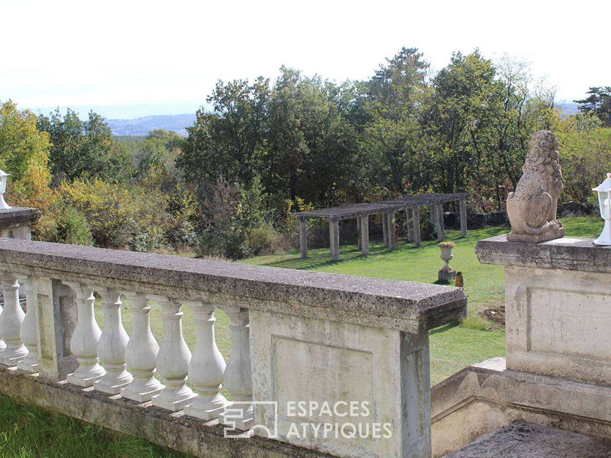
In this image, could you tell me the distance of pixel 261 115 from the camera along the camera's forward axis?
2843cm

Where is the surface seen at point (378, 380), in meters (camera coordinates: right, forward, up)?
(0.25, 2.18, -0.53)

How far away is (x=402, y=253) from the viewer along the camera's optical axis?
19785 mm

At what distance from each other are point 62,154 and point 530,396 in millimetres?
34785

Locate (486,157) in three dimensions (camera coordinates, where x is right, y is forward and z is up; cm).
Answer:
(727, 2513, 285)

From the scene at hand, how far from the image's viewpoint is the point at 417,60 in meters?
44.5

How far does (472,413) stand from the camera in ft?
12.9

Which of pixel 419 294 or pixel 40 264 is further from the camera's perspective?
pixel 40 264

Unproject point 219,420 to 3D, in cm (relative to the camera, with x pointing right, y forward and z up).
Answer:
(-37, 270, -83)

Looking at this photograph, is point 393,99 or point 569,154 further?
point 393,99

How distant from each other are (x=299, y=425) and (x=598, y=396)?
1.80 metres

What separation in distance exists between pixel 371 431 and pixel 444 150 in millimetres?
23947

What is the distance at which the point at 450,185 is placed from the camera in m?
26.1

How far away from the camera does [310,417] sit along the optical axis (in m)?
2.41

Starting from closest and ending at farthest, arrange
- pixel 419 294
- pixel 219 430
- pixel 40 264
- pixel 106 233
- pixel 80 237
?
pixel 419 294, pixel 219 430, pixel 40 264, pixel 80 237, pixel 106 233

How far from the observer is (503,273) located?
1434 cm

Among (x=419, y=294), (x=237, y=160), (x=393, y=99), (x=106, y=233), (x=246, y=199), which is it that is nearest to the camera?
(x=419, y=294)

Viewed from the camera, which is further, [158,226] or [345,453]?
[158,226]

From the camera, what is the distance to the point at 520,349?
11.9 ft

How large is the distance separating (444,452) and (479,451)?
115 cm

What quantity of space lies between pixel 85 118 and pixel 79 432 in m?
36.4

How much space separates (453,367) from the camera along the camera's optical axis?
777 centimetres

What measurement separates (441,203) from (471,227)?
2.90 metres
